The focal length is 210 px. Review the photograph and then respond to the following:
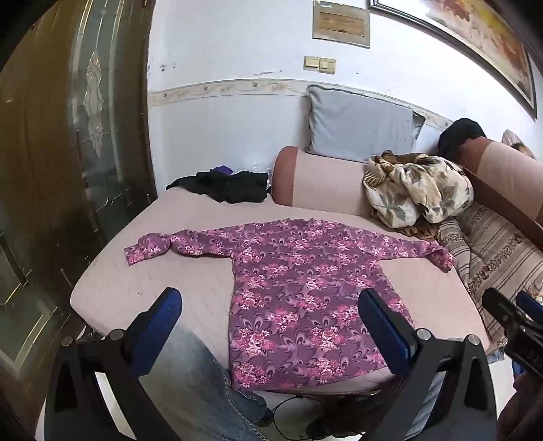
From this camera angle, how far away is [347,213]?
2.944ft

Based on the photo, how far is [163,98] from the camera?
1015 mm

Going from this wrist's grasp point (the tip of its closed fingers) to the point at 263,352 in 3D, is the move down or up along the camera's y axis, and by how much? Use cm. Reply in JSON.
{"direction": "down", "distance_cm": 21.3}

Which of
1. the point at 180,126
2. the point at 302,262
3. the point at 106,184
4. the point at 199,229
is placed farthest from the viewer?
the point at 180,126

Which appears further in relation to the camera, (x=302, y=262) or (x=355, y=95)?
(x=355, y=95)

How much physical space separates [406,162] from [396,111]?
0.294 metres

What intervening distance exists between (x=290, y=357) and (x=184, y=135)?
128.6 centimetres

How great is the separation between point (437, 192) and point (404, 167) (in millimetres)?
177

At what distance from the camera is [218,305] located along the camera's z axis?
0.435m

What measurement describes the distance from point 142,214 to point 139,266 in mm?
345

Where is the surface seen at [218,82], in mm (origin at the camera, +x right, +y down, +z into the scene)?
(-294, -817, 951)

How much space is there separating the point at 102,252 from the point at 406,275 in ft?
3.332

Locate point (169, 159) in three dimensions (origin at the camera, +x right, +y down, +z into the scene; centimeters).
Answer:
(-68.2, -45.0, 124.2)

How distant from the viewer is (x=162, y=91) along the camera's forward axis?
0.990 meters

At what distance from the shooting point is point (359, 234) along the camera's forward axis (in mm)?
703

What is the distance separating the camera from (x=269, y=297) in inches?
18.17

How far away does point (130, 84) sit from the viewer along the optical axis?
0.776 metres

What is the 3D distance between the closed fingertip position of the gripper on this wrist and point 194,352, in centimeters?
21.2

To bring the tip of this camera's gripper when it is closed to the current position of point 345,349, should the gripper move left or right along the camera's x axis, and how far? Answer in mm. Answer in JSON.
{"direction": "right", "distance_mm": 156}

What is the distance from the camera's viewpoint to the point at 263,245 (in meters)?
0.631

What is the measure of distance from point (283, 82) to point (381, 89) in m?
0.540

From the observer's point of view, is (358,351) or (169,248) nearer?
(358,351)

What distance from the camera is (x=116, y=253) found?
0.549m

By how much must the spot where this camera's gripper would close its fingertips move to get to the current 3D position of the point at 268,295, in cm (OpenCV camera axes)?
(-0.3, 12.7, 33.2)

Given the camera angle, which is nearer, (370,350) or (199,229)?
(370,350)

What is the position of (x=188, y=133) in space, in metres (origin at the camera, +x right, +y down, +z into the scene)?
(-0.508, -0.581, 1.132)

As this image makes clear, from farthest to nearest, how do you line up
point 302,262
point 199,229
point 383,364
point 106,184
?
point 106,184
point 199,229
point 302,262
point 383,364
